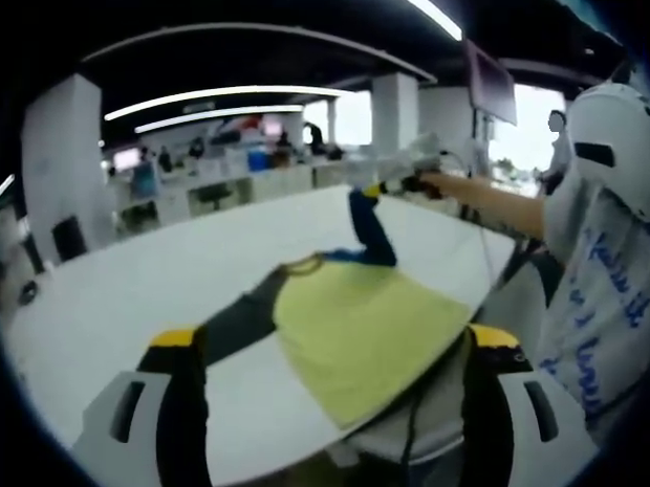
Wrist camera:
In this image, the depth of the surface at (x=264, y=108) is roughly 5.75 m.
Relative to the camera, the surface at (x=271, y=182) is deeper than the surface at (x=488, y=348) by 2.48 m.
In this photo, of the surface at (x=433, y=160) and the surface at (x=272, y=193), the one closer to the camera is the surface at (x=433, y=160).
